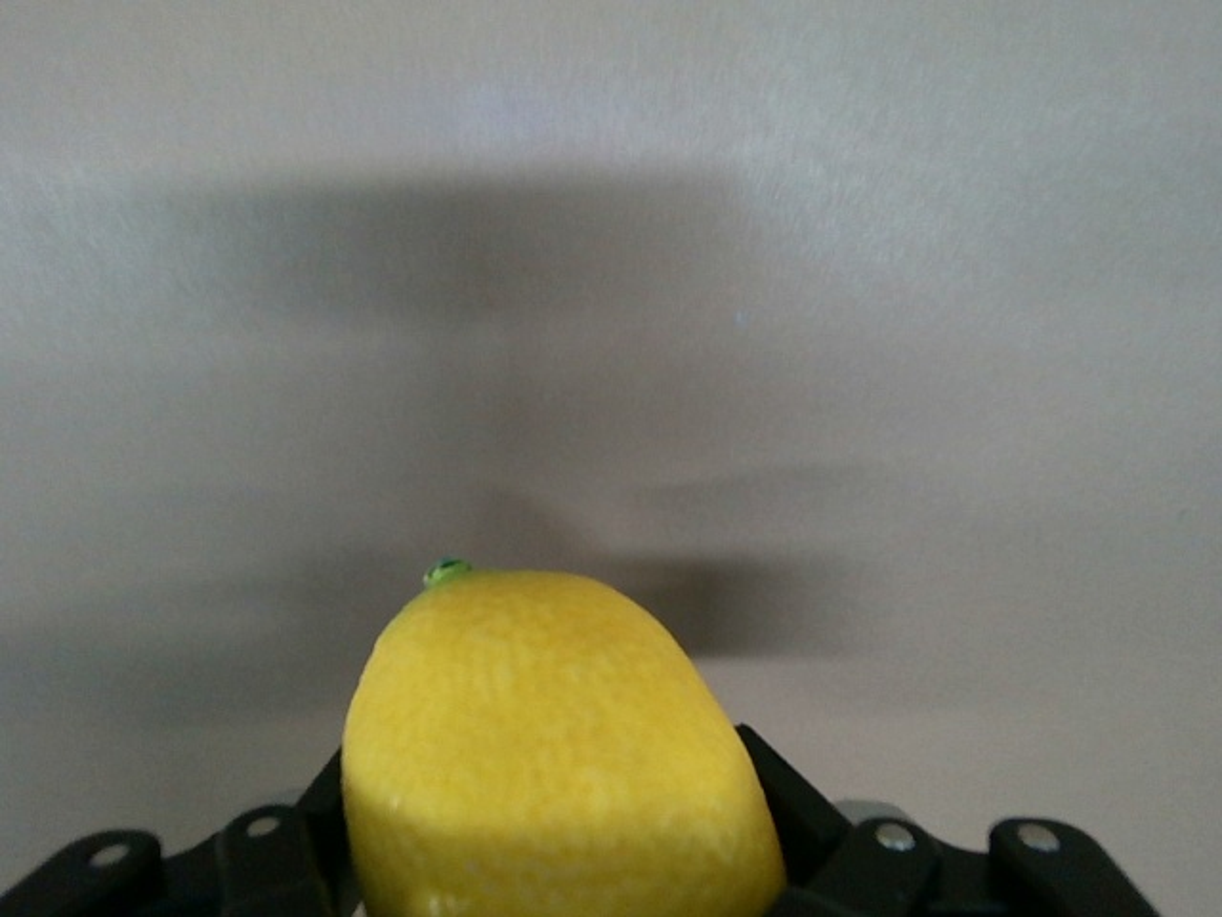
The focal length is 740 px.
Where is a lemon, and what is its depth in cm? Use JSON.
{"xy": [545, 763], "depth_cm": 10.2}
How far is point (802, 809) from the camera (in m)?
0.11
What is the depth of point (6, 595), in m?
0.21
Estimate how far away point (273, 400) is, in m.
0.19
